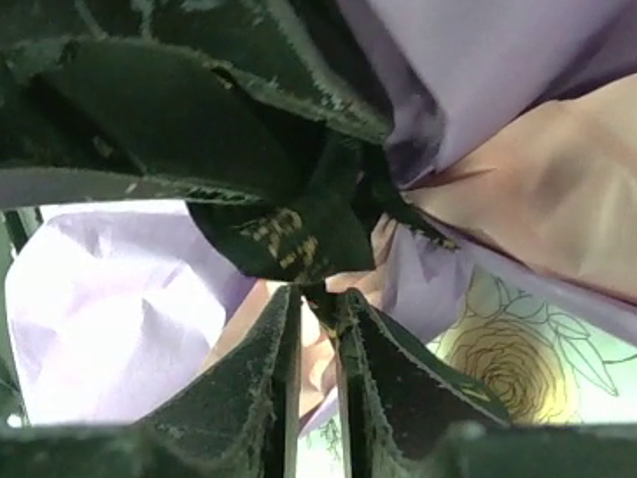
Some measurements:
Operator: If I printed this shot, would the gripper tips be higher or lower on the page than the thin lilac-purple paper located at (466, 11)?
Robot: Lower.
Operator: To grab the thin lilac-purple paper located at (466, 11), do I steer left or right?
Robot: Right.
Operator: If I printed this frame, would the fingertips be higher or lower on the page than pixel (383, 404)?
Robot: Higher.
